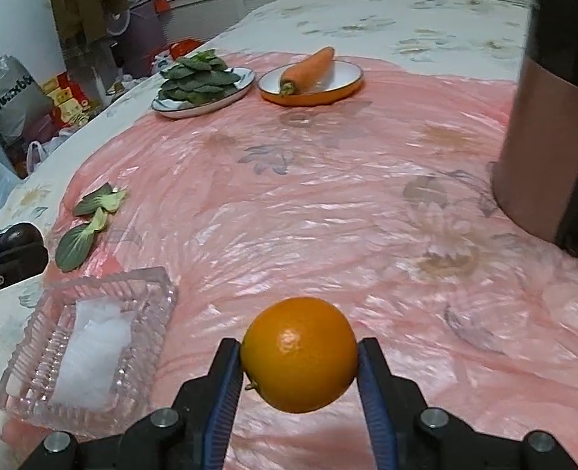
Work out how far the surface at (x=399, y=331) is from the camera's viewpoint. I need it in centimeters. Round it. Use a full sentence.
The surface at (x=399, y=331) is at a depth of 23 centimeters.

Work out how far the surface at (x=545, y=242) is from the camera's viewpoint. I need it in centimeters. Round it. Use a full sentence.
The surface at (x=545, y=242) is at a depth of 29 centimeters.

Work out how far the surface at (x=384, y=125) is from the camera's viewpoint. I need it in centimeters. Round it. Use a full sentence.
The surface at (x=384, y=125) is at a depth of 45 centimeters.

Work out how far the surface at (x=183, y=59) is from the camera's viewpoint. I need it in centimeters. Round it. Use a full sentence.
The surface at (x=183, y=59) is at a depth of 55 centimeters.

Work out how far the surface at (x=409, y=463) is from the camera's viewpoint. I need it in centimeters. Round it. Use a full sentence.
The surface at (x=409, y=463) is at a depth of 6 centimeters.

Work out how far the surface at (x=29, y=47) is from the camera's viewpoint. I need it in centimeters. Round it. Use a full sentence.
The surface at (x=29, y=47) is at a depth of 136 centimeters.

